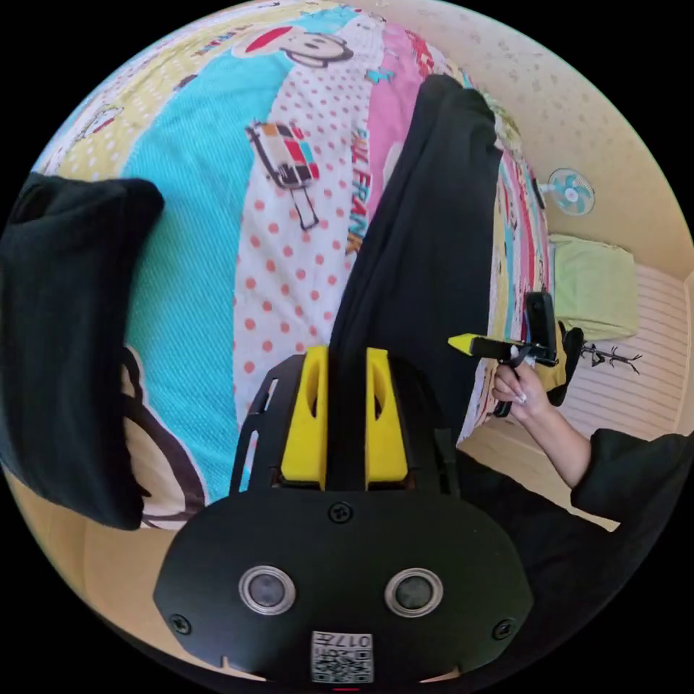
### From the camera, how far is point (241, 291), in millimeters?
~142 millimeters

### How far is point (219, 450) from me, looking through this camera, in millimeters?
~144 millimeters

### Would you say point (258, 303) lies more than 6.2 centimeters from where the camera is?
Yep

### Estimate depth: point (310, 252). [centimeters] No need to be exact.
~17 centimeters

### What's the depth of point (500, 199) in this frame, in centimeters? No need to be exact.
~39 centimeters

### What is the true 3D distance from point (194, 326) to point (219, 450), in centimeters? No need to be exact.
~11 centimeters

